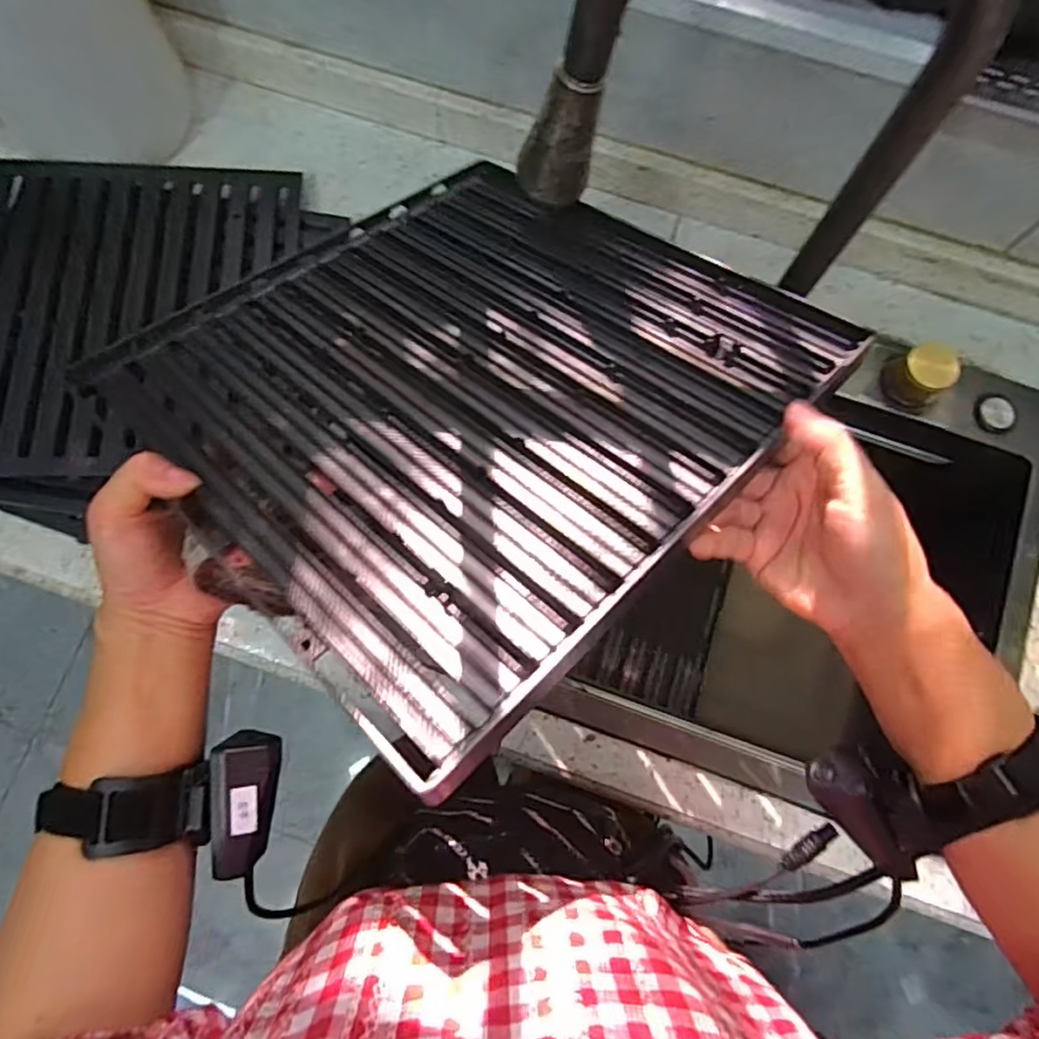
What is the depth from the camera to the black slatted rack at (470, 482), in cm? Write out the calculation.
Opposite edges: (377, 749), (869, 333)
True span across the view ≈ 38.9 cm
Span in pixels = √((869 - 377)² + (749 - 333)²) = 644 px
Focal length ≈ 610 px
Depth = focal length × true span / span in pixels = 610 × 38.9 / 644 = 36.8 cm
